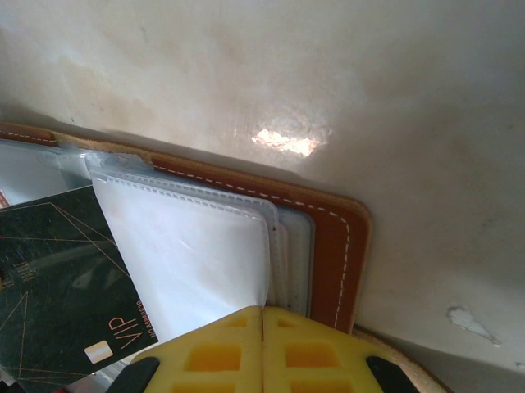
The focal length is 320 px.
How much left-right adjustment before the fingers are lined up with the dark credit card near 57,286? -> Left by 6.6 cm
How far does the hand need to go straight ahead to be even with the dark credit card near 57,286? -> 1.1 cm
